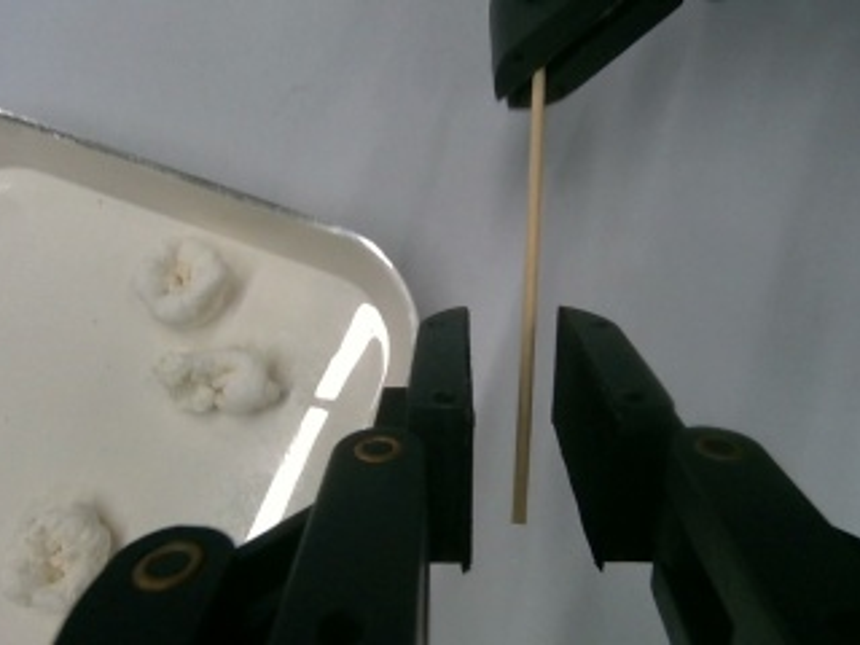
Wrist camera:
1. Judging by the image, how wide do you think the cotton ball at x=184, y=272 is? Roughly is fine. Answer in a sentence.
The cotton ball at x=184, y=272 is approximately 21 mm in width.
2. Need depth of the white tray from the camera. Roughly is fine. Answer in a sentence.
Along the camera's viewing axis, the white tray is 150 mm out.
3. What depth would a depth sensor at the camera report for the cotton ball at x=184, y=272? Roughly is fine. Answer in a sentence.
Looking through the camera, the cotton ball at x=184, y=272 is about 145 mm away.
